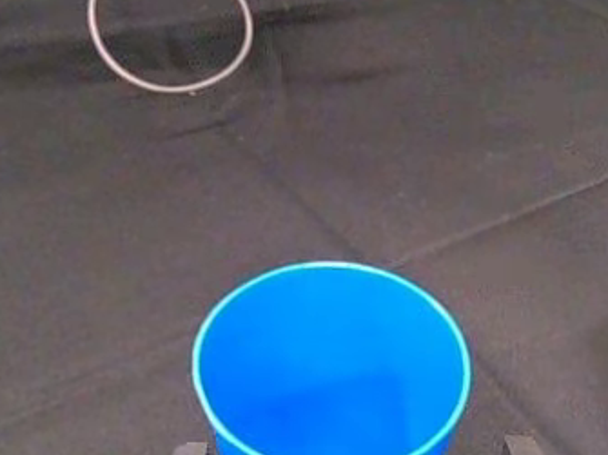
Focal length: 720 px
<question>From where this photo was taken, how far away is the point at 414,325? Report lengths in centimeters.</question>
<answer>18.3 centimeters</answer>
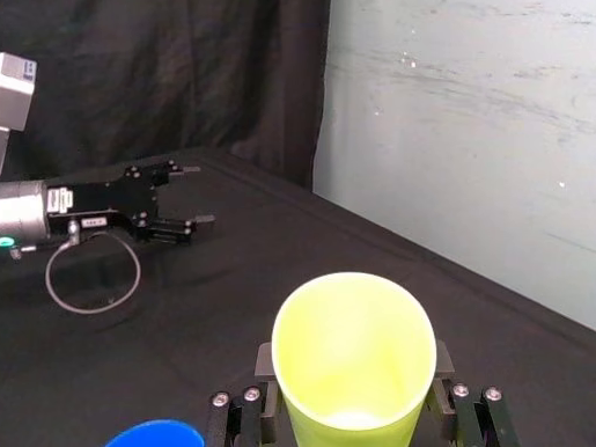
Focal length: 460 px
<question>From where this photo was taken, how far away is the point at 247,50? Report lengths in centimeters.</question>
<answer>91.2 centimeters</answer>
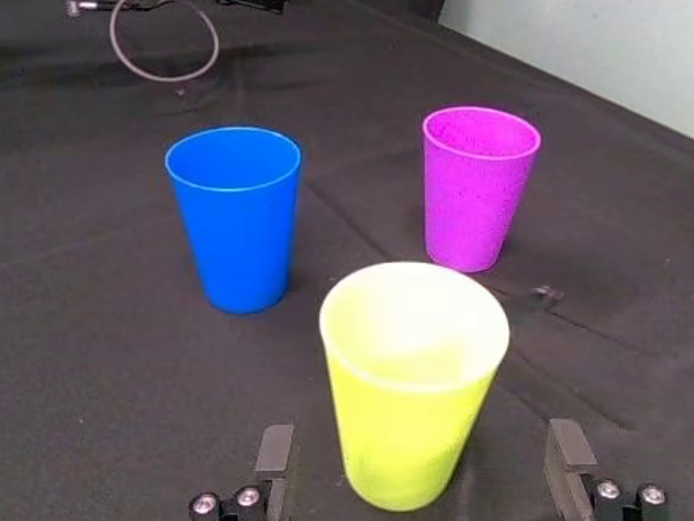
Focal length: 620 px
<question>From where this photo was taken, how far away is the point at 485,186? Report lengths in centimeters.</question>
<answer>31.8 centimeters</answer>
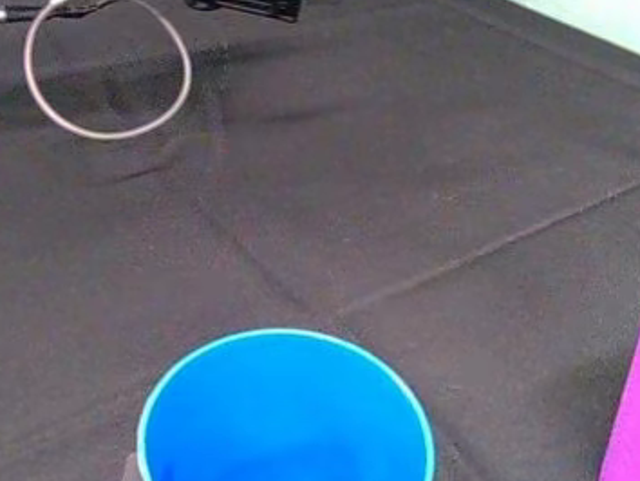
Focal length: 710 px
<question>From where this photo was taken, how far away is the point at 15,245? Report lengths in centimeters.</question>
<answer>32.6 centimeters</answer>
